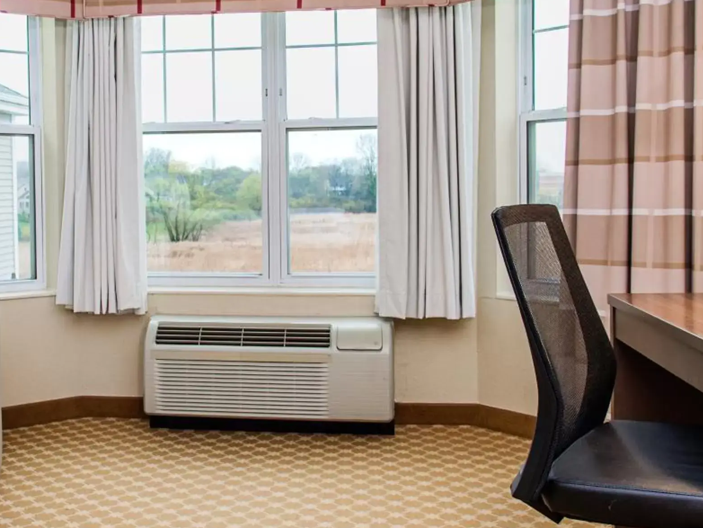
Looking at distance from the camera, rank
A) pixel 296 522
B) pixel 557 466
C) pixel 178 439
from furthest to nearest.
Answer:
pixel 178 439 > pixel 296 522 > pixel 557 466

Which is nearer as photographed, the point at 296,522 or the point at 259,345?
the point at 296,522

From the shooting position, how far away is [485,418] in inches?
153

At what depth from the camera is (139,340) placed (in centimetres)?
389

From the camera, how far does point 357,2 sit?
11.7 ft

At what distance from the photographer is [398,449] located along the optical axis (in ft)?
11.7

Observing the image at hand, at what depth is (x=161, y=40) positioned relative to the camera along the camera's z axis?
388 cm

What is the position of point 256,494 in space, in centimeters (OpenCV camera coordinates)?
(-34, 81, 302)

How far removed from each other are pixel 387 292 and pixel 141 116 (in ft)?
4.53

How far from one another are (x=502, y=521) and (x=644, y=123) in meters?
1.43

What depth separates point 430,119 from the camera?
3.65m

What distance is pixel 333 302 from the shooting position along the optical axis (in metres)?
3.88

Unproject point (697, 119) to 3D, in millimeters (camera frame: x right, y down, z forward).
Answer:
(1134, -484, 3004)

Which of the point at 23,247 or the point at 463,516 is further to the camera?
the point at 23,247

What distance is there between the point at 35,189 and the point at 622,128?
251cm

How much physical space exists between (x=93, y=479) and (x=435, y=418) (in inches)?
61.5

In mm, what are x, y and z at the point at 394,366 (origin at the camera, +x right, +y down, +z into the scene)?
(176, 445, 3819)

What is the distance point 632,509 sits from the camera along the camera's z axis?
170 centimetres

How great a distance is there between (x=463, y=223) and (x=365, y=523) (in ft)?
4.63

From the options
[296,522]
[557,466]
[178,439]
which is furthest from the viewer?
[178,439]

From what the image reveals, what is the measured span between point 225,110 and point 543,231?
7.52 ft

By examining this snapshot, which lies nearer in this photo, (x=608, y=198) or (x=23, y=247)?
(x=608, y=198)

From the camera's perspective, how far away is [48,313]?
3.80 metres
